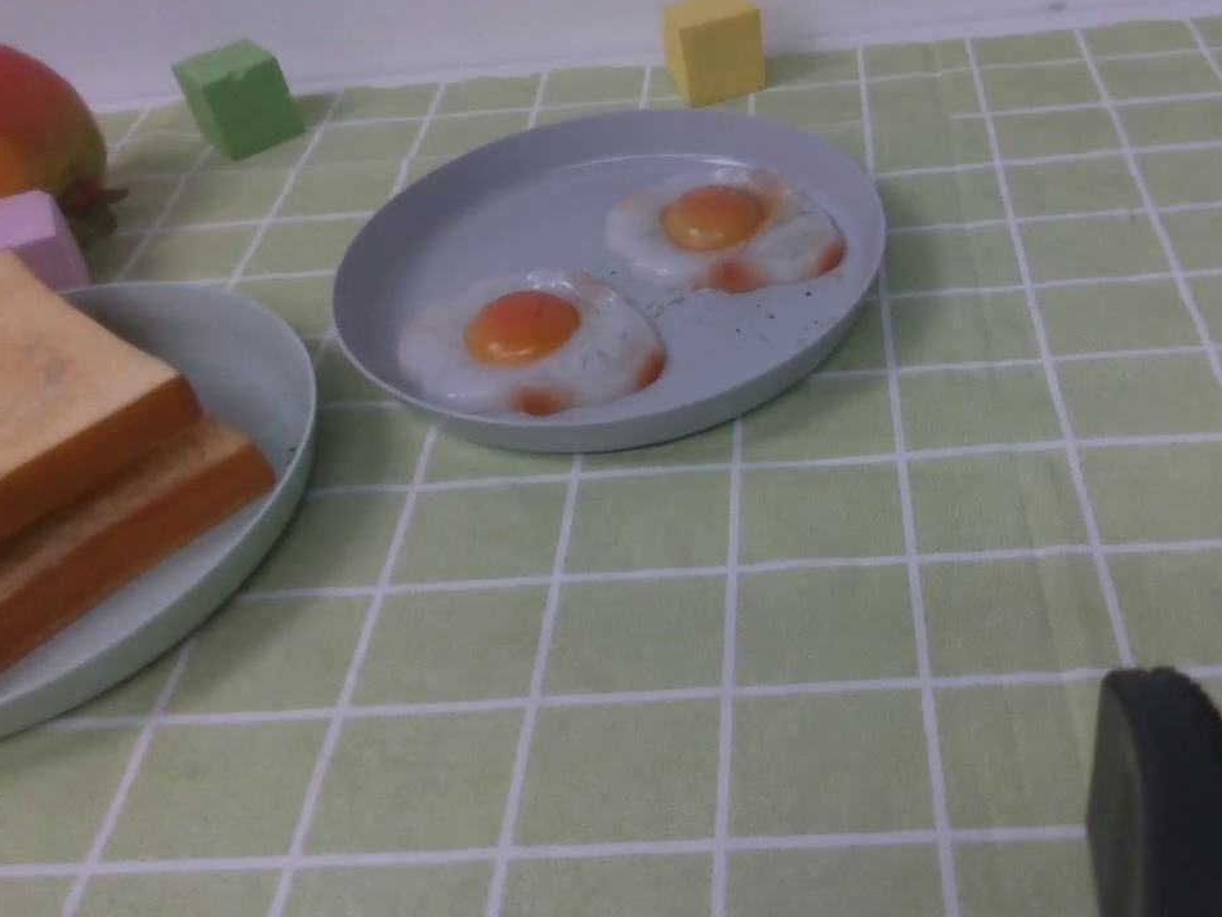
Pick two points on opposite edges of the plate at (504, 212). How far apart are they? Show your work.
Real size ≈ 18.2 cm
Edges: (335, 318), (883, 245)
Apparent size = √((883 - 335)² + (318 - 245)²) = 553 px
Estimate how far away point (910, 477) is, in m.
0.328
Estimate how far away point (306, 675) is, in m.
0.298
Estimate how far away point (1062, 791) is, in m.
0.254
